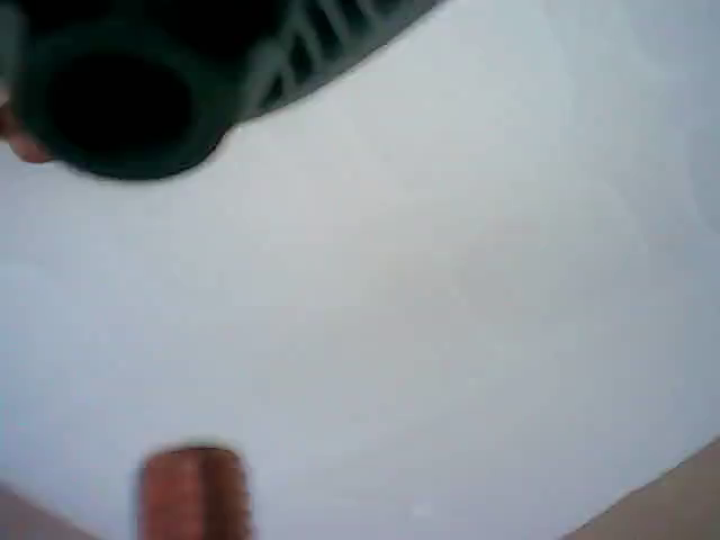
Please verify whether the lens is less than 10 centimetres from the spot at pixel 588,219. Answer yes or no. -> no
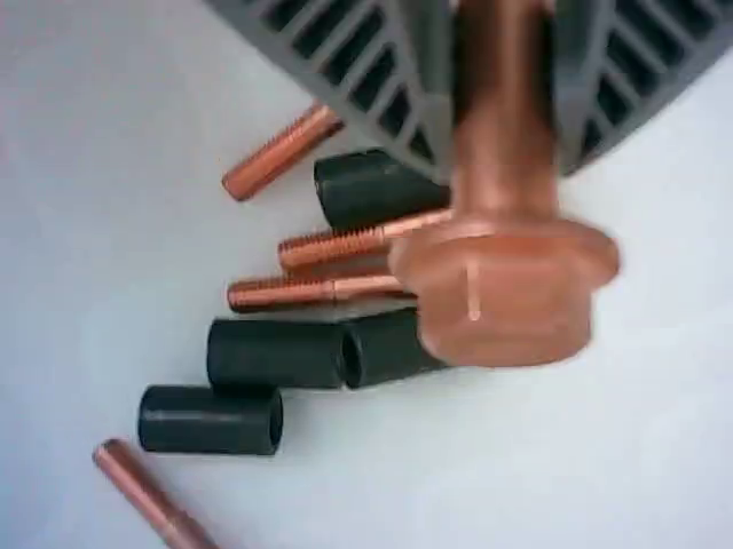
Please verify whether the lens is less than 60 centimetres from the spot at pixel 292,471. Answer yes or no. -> yes
